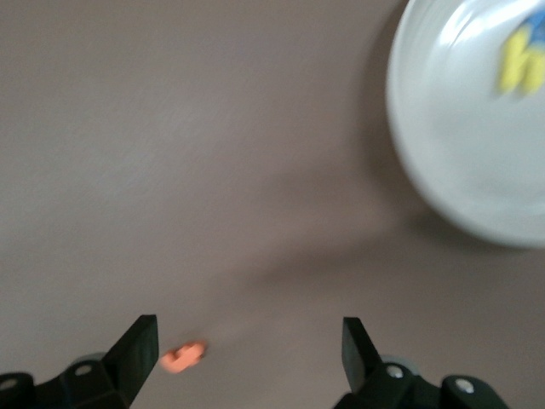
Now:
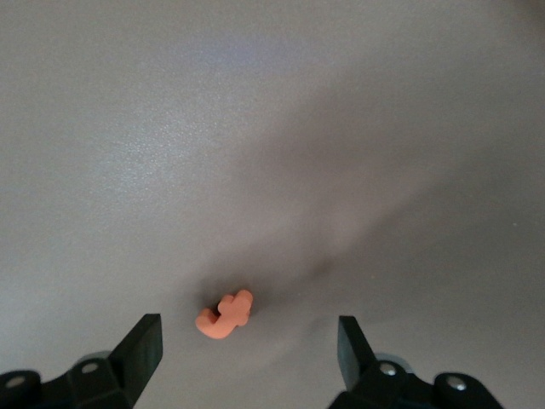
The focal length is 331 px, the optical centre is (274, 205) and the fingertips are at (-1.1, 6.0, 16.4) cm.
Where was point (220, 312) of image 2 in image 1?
[178, 355]
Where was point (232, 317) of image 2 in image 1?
[187, 359]
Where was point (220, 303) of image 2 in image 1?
[179, 350]
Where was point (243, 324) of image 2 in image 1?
[195, 364]
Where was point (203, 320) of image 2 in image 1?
[166, 360]
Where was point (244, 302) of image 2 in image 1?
[196, 351]
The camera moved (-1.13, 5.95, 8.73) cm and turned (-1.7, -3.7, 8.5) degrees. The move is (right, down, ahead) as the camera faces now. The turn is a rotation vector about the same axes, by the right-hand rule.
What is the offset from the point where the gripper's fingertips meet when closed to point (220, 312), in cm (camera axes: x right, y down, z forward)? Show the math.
Same point in image 1: (178, 355)
Lens distortion: small
Without the rotation = (178, 355) rotated by (1.7, 3.7, -8.5) degrees = (224, 352)
Disparity in y = 352 - 312 = 40 px
Pixels from centre = 352 - 205 = 147 px
Depth = (focal length * move down - pixels from centre * move ahead) / disparity = (331 * 5.95 - 147 * 8.73) / 40 = (1969.45 - 1283.31) / 40 = 686.14 / 40 = 17.2 cm
Right of the camera = (x - centre x) * depth / focal length = (220 - 274) * 17.2 / 331 = -2.8 cm
Down from the camera = (y - centre y) * depth / focal length = (312 - 205) * 17.2 / 331 = 5.6 cm
From the fingertips = (right, down, depth) - fingertips = (-2.8, 5.6, 17.2) - (-1.1, 6.0, 16.4) = (-1.7, -0.4, 0.8) cm
Between the fingers? maybe
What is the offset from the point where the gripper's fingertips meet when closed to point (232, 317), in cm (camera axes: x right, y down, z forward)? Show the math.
Same point in image 1: (187, 359)
Lens distortion: small
Without the rotation = (187, 359) rotated by (1.7, 3.7, -8.5) degrees = (233, 355)
Disparity in y = 355 - 317 = 38 px
Pixels from centre = 355 - 205 = 150 px
Depth = (focal length * move down - pixels from centre * move ahead) / disparity = (331 * 5.95 - 150 * 8.73) / 38 = (1969.45 - 1309.5) / 38 = 659.95 / 38 = 17.4 cm
Right of the camera = (x - centre x) * depth / focal length = (232 - 274) * 17.4 / 331 = -2.2 cm
Down from the camera = (y - centre y) * depth / focal length = (317 - 205) * 17.4 / 331 = 5.9 cm
From the fingertips = (right, down, depth) - fingertips = (-2.2, 5.9, 17.4) - (-1.1, 6.0, 16.4) = (-1.1, -0.1, 1.0) cm
Between the fingers? maybe
